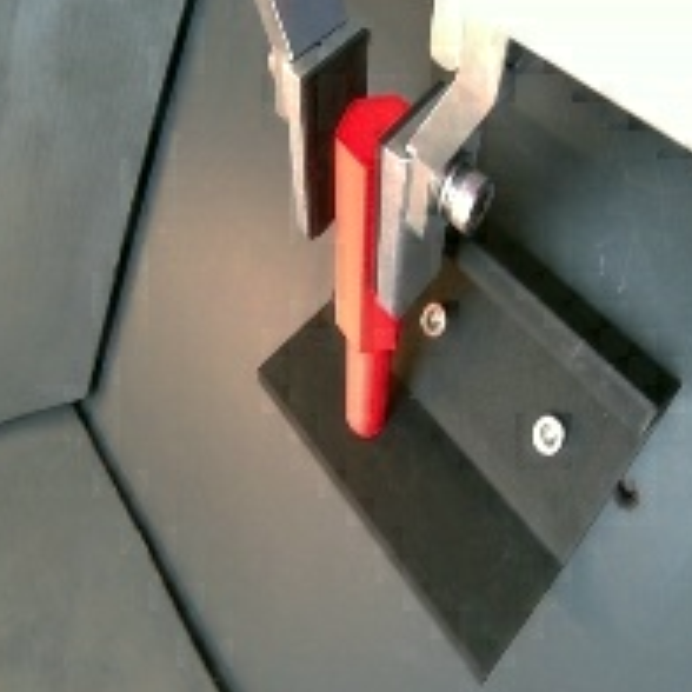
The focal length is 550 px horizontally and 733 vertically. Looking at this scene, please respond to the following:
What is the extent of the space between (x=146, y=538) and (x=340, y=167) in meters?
0.275

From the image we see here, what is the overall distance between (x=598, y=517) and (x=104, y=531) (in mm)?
288

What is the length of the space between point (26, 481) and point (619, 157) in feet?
1.216

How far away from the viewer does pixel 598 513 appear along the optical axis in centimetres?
18.3

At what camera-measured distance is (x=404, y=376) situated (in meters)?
0.218

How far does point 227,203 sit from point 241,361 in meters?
0.062

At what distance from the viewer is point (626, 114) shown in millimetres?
174

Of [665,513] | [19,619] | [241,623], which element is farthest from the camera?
[19,619]

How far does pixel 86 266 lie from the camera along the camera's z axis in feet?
1.102

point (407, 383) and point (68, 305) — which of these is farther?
point (68, 305)

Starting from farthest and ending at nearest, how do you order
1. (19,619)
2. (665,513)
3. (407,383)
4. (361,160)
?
(19,619), (407,383), (665,513), (361,160)

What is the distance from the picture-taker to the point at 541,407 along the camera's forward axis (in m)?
0.186

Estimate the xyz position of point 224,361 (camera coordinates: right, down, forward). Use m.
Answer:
(-0.065, 0.006, 0.293)

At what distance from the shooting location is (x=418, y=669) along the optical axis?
22.8cm

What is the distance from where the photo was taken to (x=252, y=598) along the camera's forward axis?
0.288 m

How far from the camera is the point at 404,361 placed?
0.218 m

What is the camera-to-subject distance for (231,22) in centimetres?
27.8

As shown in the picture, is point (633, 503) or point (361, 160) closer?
point (361, 160)

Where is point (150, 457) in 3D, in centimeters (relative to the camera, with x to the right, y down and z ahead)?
(-12.2, 5.2, 33.9)

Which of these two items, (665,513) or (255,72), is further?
(255,72)

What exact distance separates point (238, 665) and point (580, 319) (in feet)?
0.764

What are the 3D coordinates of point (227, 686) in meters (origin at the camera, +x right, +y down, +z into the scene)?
(-0.066, 0.143, 0.303)

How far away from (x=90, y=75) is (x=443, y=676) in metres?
0.289
